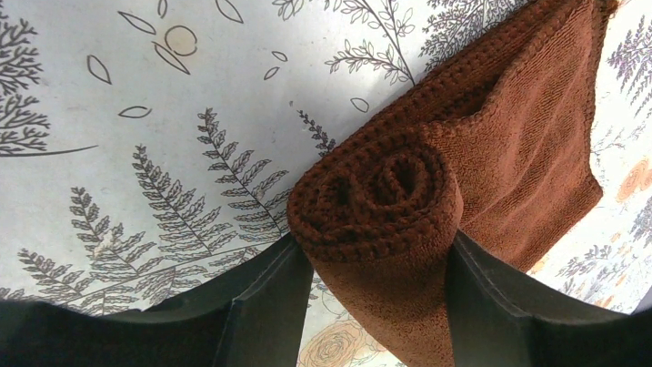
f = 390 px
How much further along its pointing direction must the tool tip go to reach the level of the brown cloth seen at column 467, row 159? 2.2 cm
gripper to the brown cloth: go left or go right? right
